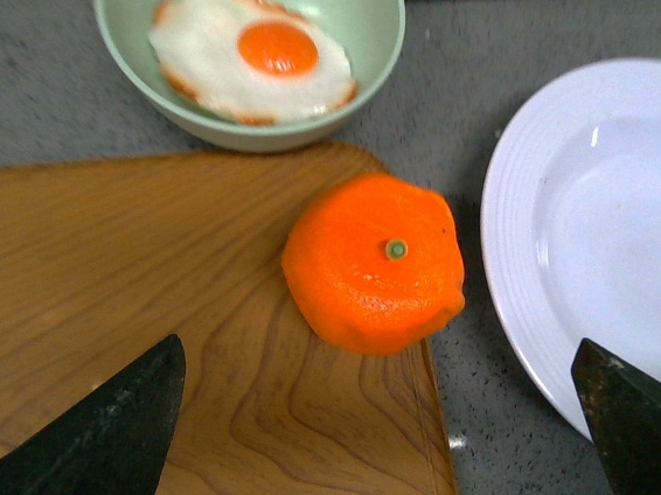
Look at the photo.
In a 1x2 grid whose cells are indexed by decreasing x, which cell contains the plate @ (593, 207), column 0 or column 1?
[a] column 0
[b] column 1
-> a
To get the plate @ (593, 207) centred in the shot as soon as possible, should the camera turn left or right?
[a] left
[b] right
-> b
